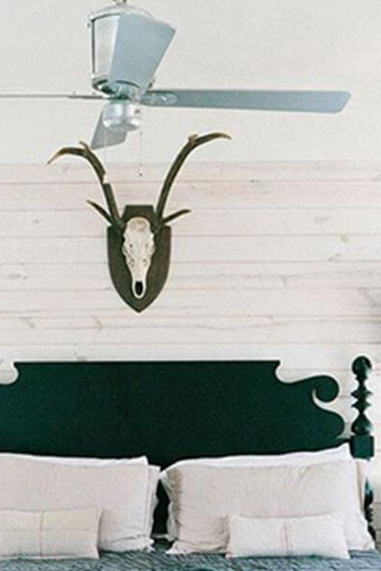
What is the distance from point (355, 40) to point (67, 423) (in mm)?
2126

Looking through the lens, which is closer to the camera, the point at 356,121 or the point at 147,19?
the point at 147,19

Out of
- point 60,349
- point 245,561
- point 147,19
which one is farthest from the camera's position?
point 60,349

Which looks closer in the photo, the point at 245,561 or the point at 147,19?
the point at 147,19

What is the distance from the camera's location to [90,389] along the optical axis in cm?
450

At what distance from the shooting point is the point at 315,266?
4.69 meters

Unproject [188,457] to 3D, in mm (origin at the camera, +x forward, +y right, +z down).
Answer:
(4454, -9, 819)

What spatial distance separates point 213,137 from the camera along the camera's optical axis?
13.5ft

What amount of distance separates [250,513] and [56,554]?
843 mm

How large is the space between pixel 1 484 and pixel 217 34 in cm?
209

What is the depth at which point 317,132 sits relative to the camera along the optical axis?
4.73 metres

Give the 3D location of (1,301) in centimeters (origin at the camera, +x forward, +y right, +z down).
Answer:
(463, -93, 8)

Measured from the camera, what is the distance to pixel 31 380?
4522 millimetres

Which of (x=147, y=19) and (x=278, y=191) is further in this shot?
(x=278, y=191)

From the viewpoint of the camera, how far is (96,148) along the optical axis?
3.24 m

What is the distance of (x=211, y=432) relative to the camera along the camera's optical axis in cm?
449

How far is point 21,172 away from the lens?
15.4 feet

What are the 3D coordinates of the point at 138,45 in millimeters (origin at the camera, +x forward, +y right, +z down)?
(2492, -134, -603)

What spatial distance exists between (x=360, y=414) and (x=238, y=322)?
74cm

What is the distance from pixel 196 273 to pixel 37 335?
32.7 inches

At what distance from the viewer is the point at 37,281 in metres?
4.64

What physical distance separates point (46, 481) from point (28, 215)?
1353 millimetres

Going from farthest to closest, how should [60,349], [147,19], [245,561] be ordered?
[60,349] > [245,561] > [147,19]
